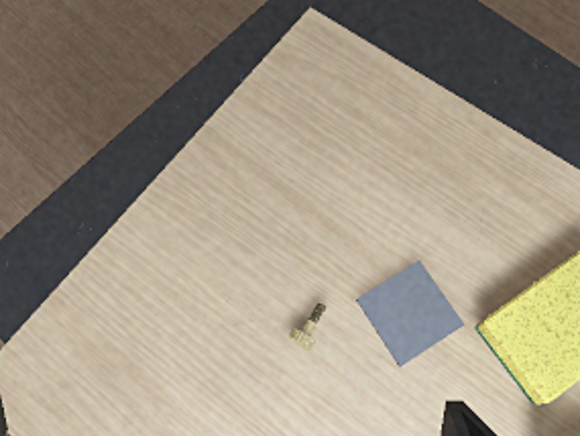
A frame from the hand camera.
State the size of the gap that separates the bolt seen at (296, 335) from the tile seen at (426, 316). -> 25 mm
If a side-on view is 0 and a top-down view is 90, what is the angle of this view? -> 71 deg
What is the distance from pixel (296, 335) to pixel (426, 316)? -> 101 mm
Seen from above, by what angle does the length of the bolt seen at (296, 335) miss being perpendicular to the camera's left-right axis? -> 35 deg
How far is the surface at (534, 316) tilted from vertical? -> 90 deg
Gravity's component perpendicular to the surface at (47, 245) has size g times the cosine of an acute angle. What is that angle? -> 0 deg
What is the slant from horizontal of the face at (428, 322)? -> 0 deg
